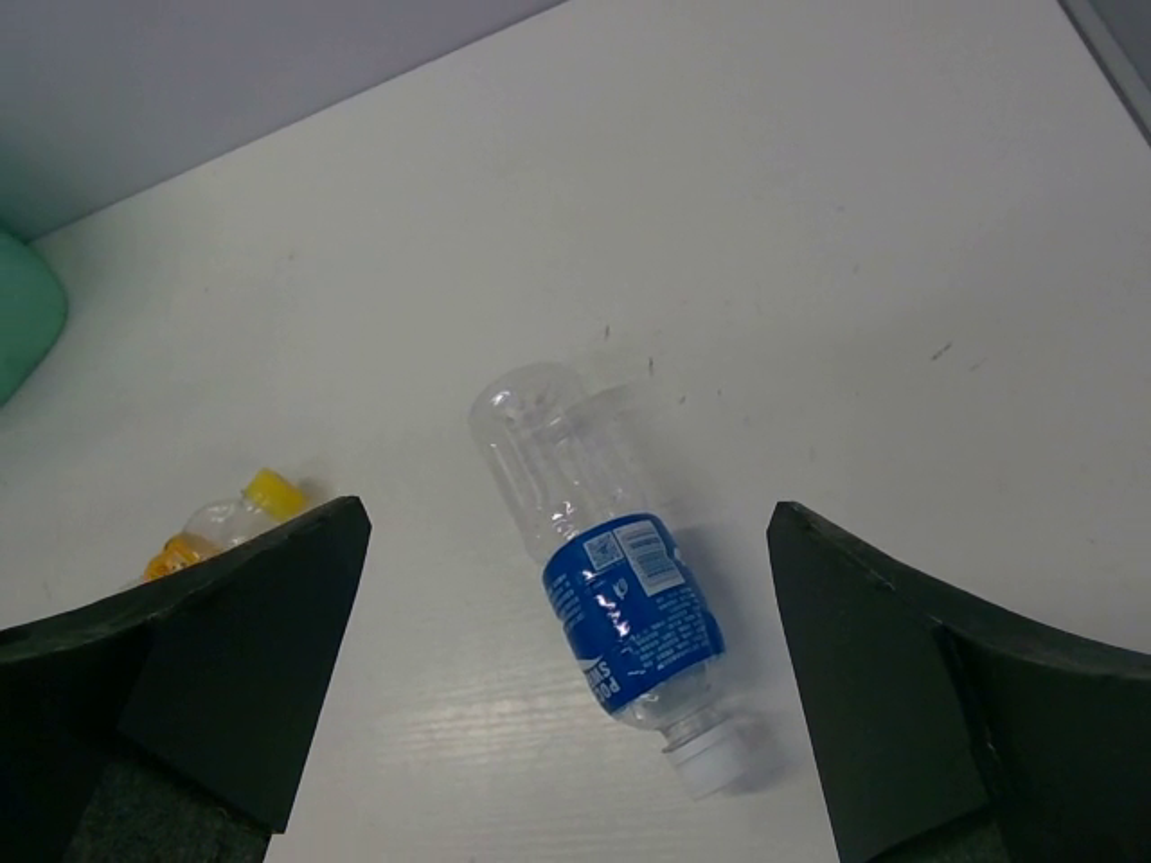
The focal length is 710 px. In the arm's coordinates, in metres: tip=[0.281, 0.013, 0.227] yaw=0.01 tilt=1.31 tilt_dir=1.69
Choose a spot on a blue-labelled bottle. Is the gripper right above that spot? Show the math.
Blue-labelled bottle: at (615, 579)
Going straight down, the gripper lands at: (742, 638)
Gap right in the picture ≈ -0.041 m
Gap up in the picture ≈ 0.017 m
Picture right, in the arm's axes = (cos(yaw), sin(yaw)) = (cos(0.01), sin(0.01)) = (1.000, 0.010)
Picture up, in the arm's axes = (-sin(yaw), cos(yaw)) = (-0.010, 1.000)
Move = gap right * picture right + gap up * picture up = -0.041 * (1.000, 0.010) + 0.017 * (-0.010, 1.000) = (-0.041, 0.017) m
Target = tip + move = (0.281, 0.013) + (-0.041, 0.017) = (0.240, 0.030) m
Length of the move = sqrt((-0.041)^2 + 0.017^2) = 0.044 m
Lined up (within 0.02 m)? 0.044 >= 0.02, so no
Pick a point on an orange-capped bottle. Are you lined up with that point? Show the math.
Orange-capped bottle: at (225, 525)
Going straight down, the gripper lands at: (742, 638)
Gap right in the picture ≈ -0.316 m
Gap up in the picture ≈ 0.077 m
Picture right, in the arm's axes = (cos(yaw), sin(yaw)) = (cos(0.01), sin(0.01)) = (1.000, 0.010)
Picture up, in the arm's axes = (-sin(yaw), cos(yaw)) = (-0.010, 1.000)
Move = gap right * picture right + gap up * picture up = -0.316 * (1.000, 0.010) + 0.077 * (-0.010, 1.000) = (-0.317, 0.074) m
Target = tip + move = (0.281, 0.013) + (-0.317, 0.074) = (-0.036, 0.087) m
Length of the move = sqrt((-0.317)^2 + 0.074^2) = 0.326 m
Lined up (within 0.02 m)? 0.326 >= 0.02, so no
